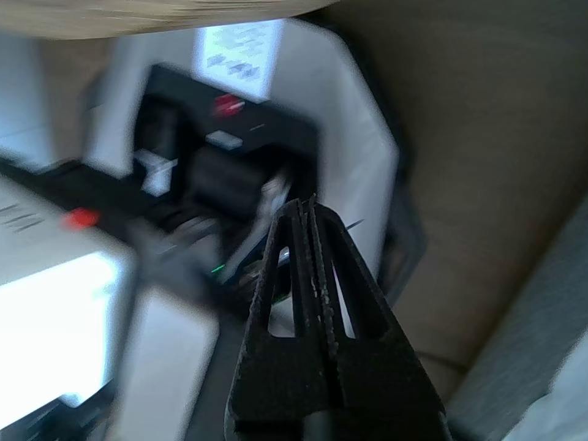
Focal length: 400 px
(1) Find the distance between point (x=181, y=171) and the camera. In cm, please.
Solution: approximately 68.5 cm
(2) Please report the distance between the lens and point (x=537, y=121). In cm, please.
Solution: approximately 59.9 cm
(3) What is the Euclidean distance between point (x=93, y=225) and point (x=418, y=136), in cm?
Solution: approximately 54.5 cm
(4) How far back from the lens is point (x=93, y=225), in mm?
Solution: approximately 296 mm
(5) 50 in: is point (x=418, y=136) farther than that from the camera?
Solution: no
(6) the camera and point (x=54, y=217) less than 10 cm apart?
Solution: no
